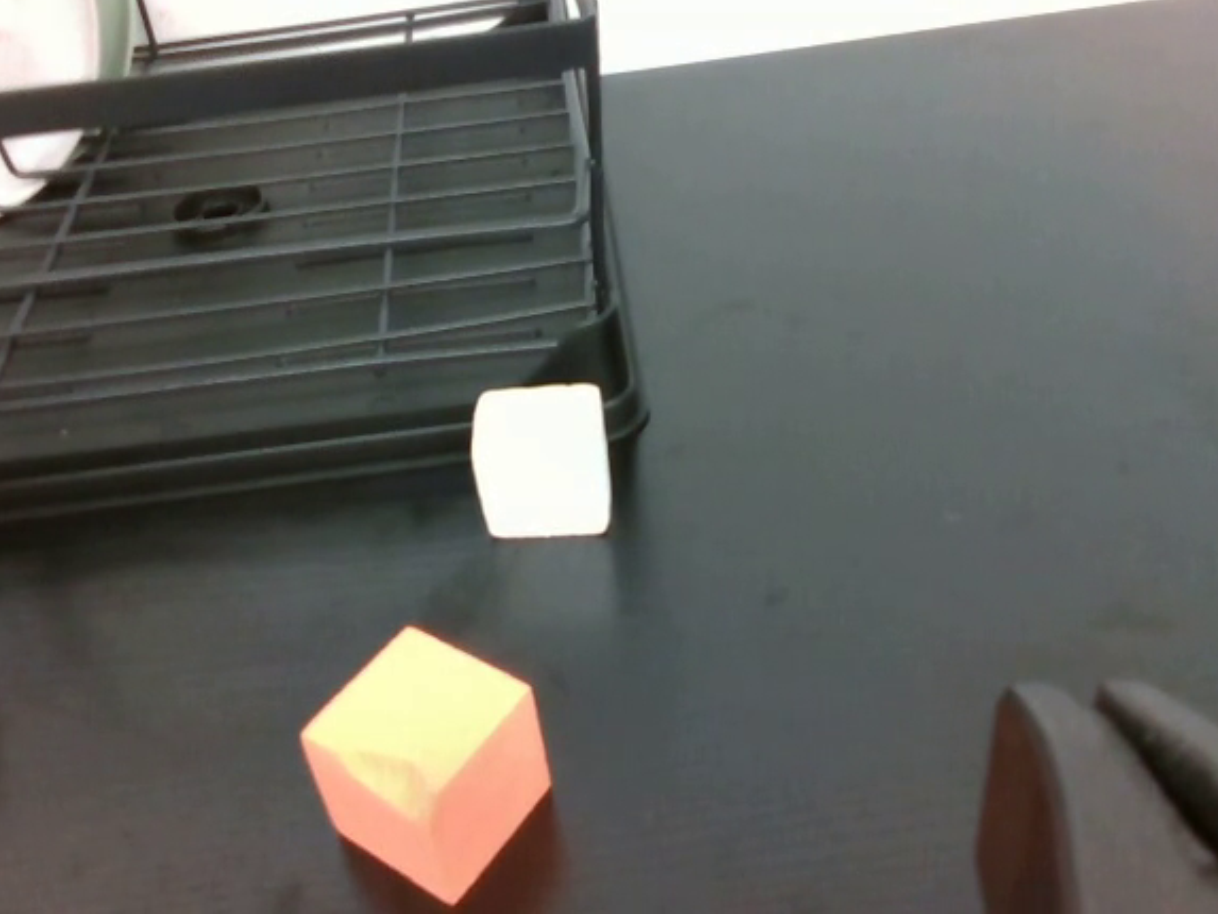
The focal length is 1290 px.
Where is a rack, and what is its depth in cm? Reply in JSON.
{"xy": [226, 349], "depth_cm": 43.6}
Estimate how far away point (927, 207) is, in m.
0.491
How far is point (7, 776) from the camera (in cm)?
32.5
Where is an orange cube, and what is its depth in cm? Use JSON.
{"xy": [426, 753], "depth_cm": 27.0}
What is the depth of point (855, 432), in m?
0.392
